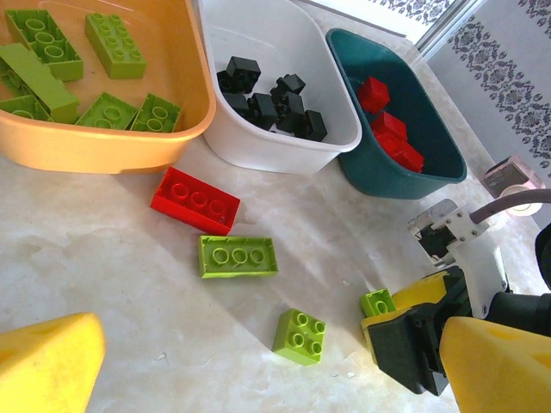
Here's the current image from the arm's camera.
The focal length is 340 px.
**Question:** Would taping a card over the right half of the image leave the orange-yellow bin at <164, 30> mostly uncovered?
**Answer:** yes

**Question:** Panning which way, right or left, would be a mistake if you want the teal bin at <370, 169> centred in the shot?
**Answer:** left

